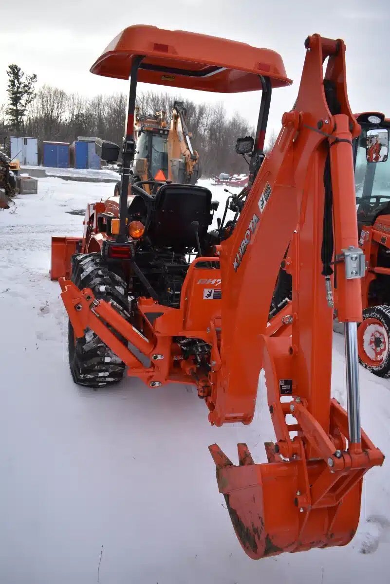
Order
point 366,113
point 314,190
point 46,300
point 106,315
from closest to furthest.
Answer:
1. point 314,190
2. point 106,315
3. point 366,113
4. point 46,300

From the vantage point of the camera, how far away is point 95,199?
21109 millimetres

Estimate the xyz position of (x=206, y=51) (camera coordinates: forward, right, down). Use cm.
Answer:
(279, 7, -147)

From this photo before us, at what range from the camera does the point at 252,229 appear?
220 cm

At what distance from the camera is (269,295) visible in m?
2.36

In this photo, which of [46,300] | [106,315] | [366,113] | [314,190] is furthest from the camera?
[46,300]

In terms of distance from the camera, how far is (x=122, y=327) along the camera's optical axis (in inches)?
127

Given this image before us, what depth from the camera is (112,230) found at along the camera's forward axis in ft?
12.0

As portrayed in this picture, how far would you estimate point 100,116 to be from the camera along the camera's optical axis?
42938mm

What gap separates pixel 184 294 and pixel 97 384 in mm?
1184

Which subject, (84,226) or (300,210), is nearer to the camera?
(300,210)

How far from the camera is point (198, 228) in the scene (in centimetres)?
370

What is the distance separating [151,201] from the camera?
12.0 ft

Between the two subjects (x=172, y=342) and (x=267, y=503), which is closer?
(x=267, y=503)

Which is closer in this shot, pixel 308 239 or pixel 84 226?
pixel 308 239

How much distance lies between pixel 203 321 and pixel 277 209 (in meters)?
1.30

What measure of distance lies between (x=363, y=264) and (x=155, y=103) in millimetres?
13053

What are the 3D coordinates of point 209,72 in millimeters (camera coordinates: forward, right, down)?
(3734, 120, -1804)

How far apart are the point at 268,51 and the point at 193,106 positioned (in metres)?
19.2

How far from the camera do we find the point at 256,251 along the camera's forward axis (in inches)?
86.5

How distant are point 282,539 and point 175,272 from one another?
2424 mm

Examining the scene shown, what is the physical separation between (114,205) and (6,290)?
251 cm

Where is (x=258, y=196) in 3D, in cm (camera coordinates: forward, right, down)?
(217, 30, -46)
